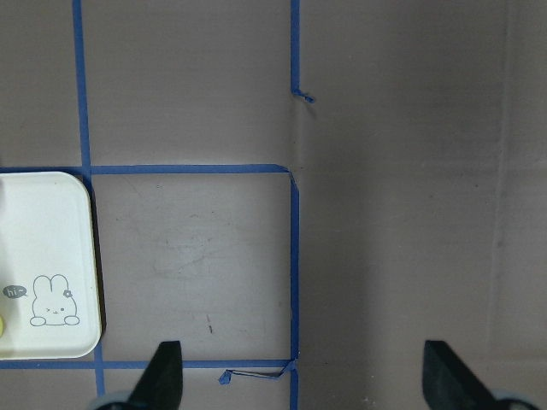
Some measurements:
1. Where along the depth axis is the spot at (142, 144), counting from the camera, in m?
0.455
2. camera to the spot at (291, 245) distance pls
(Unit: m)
0.471
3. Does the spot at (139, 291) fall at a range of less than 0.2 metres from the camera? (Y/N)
N
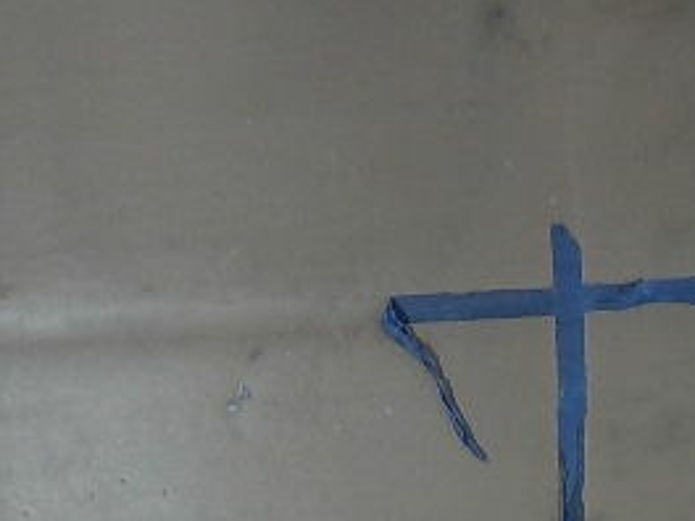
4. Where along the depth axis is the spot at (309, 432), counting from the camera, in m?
0.434
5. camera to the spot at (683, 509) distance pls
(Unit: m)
0.426
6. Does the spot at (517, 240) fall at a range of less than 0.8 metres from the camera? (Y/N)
Y
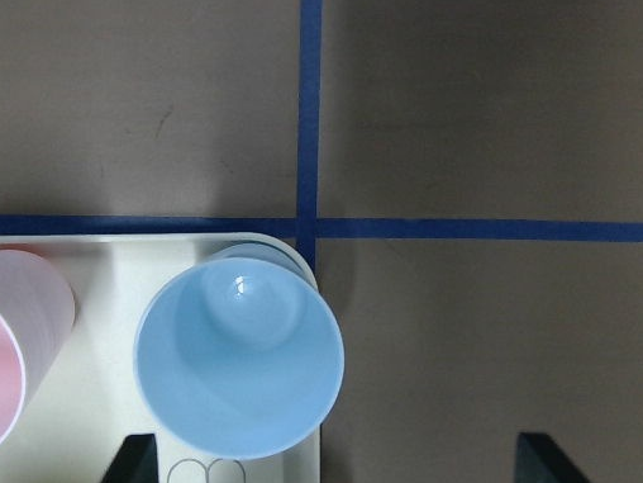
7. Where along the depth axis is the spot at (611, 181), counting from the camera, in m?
0.297
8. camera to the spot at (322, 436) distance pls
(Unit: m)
0.316
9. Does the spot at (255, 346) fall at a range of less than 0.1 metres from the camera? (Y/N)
N
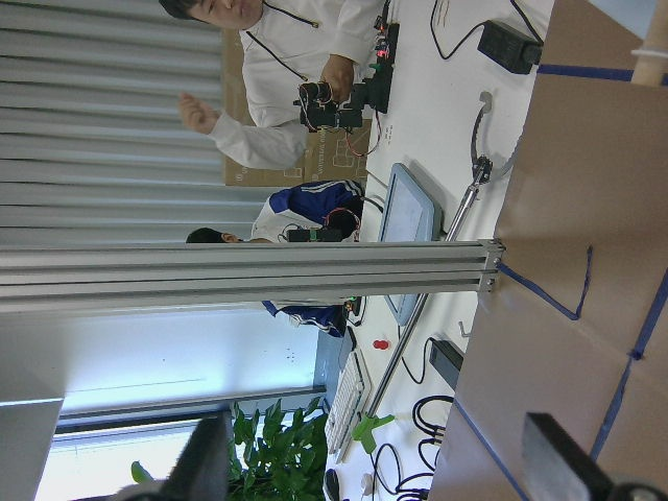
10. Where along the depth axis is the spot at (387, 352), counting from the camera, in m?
1.163
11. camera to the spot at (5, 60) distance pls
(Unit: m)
2.809
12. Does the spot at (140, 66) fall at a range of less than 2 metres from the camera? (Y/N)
N
